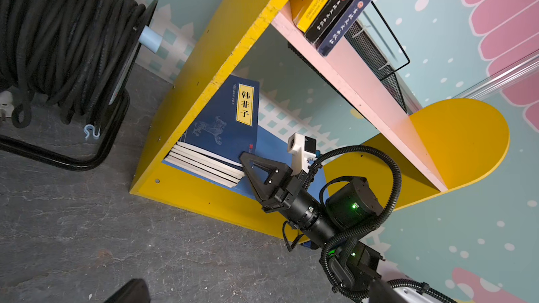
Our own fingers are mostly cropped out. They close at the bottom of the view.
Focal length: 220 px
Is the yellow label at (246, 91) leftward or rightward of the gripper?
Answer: left
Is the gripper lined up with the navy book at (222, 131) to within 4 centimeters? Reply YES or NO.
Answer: NO
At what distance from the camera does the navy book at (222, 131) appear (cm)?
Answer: 38.7
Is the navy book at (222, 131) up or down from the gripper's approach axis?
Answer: down
